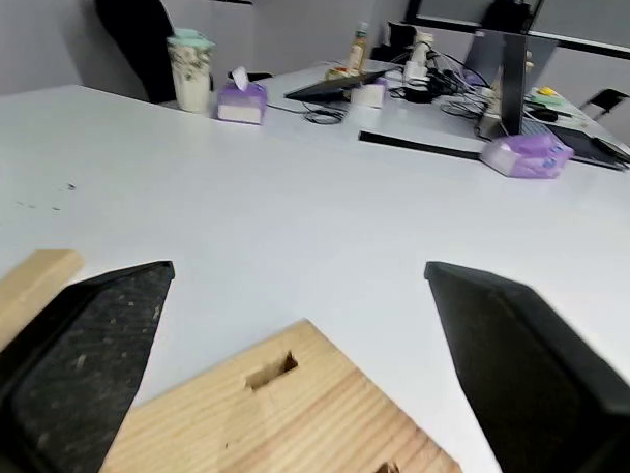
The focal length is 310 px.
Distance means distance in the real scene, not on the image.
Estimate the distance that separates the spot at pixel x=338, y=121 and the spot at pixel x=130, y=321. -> My estimate is 0.678 metres.
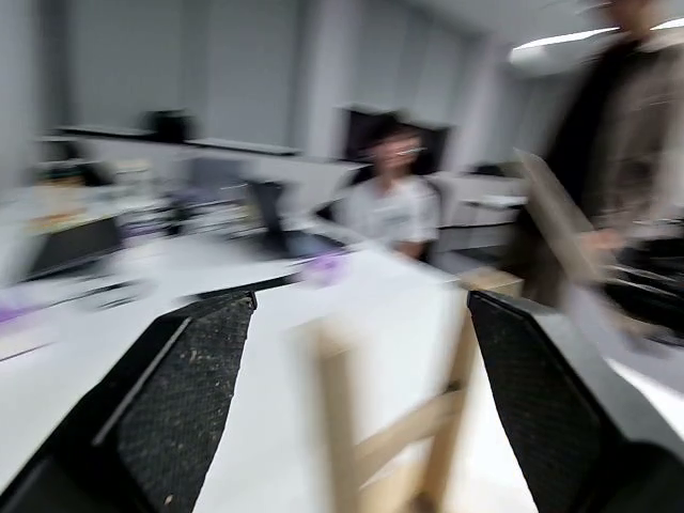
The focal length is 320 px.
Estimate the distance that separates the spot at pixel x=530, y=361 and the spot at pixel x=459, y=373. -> My estimate is 0.213 metres.
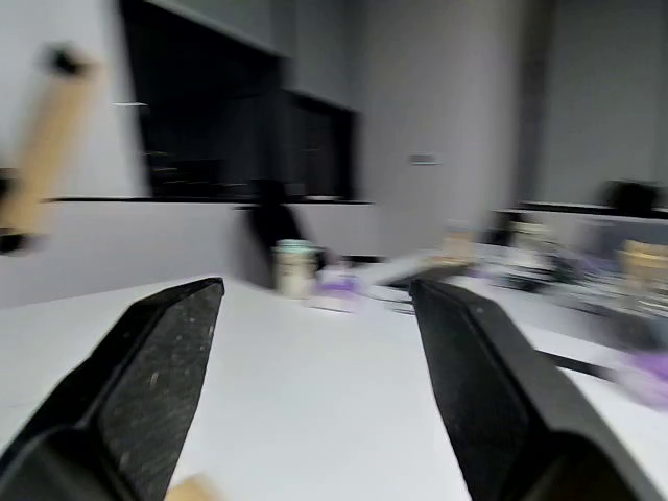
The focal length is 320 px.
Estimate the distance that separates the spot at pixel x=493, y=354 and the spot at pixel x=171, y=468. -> My estimate is 0.071 metres.
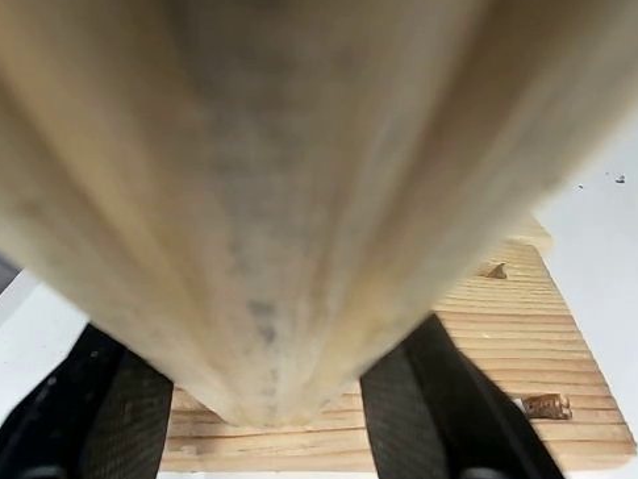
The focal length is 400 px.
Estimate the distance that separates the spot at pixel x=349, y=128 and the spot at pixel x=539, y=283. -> My estimate is 0.192 metres.
